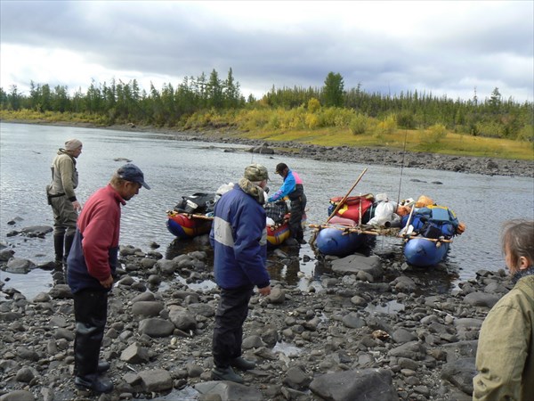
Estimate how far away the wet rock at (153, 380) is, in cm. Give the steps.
Opposite edges: (141, 380), (173, 380)
Physical span: about 33.4 cm
Span in the image = 173 - 141 = 32 px
Focal length: about 510 px
Depth = focal length * physical span / span in the image = 510 * 33.4 / 32 = 532.3 cm
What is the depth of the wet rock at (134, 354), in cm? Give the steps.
Opposite edges: (120, 356), (149, 356)
Physical span: about 34.5 cm
Span in the image = 149 - 120 = 29 px
Depth = focal length * physical span / span in the image = 510 * 34.5 / 29 = 606.7 cm
